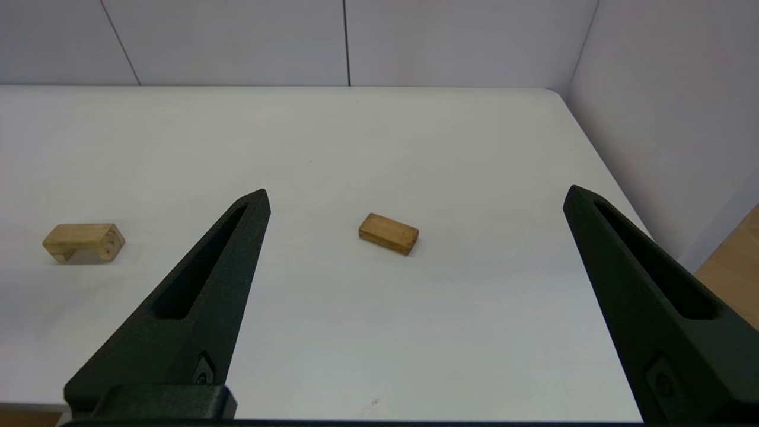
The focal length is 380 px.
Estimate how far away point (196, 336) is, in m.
0.075
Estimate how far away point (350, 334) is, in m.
0.357
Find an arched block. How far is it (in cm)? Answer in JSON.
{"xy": [82, 241], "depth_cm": 40.9}
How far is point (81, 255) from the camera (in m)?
0.435
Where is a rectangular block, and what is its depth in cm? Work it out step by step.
Location: (388, 233)
Opposite edges: (362, 223), (415, 243)
Size in pixels = √((415 - 362)² + (243 - 223)²) = 57 px
Real size ≈ 6.7 cm
Distance = focal length × real size / size in pixels = 380 × 6.7 / 57 = 44.7 cm
